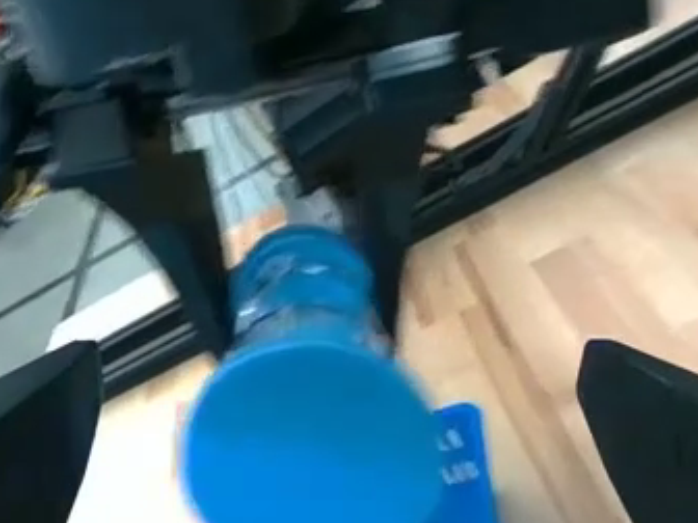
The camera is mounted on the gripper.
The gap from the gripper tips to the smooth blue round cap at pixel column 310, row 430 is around 1.2 centimeters.
